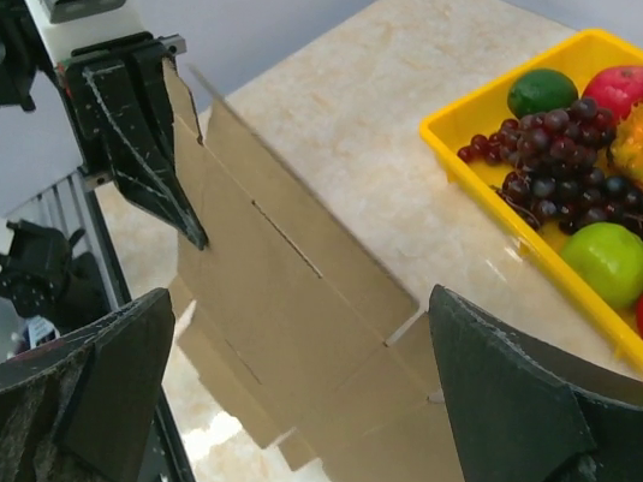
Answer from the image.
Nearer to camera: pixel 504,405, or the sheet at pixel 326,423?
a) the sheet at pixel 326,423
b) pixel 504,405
b
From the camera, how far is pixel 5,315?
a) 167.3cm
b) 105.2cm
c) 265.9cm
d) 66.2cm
d
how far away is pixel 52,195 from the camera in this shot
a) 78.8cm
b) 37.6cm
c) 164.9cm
a
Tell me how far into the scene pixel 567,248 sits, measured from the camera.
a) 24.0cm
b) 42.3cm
b
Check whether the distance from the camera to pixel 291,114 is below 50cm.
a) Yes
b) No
b
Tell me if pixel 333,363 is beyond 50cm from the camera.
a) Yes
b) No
b
